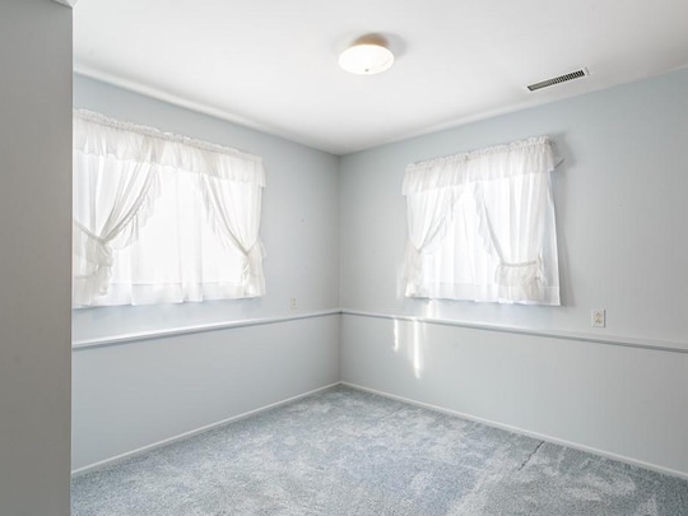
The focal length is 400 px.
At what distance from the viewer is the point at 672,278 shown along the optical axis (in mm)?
2561

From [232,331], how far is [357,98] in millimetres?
2139

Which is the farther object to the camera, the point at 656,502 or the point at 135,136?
the point at 135,136

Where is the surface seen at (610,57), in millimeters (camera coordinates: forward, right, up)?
(2416, 1596, 1196)

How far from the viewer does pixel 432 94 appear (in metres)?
2.95

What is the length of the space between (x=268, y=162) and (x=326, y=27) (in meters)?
1.81

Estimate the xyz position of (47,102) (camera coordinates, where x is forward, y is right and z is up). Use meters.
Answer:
(1.21, -0.90, 0.47)

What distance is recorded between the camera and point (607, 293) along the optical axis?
2803mm

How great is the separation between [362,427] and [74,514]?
77.1 inches

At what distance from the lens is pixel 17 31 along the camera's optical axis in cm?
116

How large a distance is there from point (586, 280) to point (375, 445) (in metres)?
1.94

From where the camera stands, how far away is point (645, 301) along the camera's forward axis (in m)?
2.65

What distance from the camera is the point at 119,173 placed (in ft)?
8.98

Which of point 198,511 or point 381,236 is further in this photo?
point 381,236

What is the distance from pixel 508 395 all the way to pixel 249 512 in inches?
84.3

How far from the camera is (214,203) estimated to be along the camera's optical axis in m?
3.27

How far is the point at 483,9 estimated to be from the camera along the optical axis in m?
1.97

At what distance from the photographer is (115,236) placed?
2.66m

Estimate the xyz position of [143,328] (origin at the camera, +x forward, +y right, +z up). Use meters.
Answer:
(2.87, -1.44, -0.50)

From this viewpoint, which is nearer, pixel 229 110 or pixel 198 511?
pixel 198 511

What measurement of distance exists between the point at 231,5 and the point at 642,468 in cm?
363

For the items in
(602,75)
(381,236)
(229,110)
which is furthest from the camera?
(381,236)

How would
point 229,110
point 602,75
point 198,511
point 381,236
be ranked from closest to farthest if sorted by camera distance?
point 198,511 < point 602,75 < point 229,110 < point 381,236
